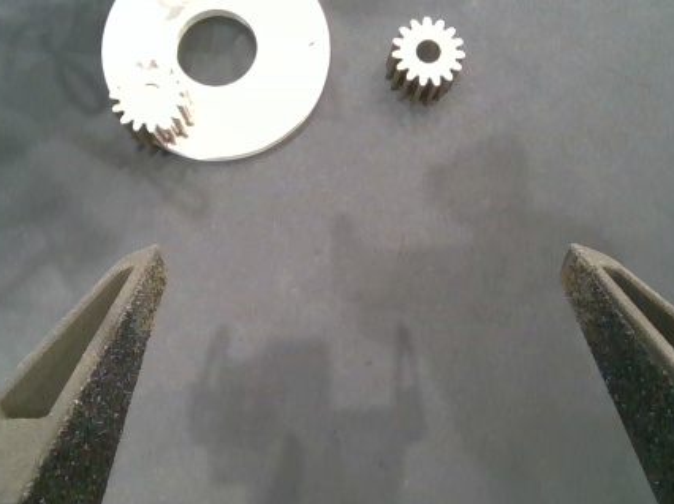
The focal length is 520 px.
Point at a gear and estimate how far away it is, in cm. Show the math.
Pixel: (426, 56)
Opposite edges: (393, 39), (455, 78)
Size in pixels = sqrt((455 - 393)^2 + (78 - 39)^2) = 73 px
Real size: about 4.1 cm
Depth = focal length * real size / size in pixels = 520 * 4.1 / 73 = 29.2 cm
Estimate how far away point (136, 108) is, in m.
0.274
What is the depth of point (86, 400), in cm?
8.3
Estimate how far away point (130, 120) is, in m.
0.276
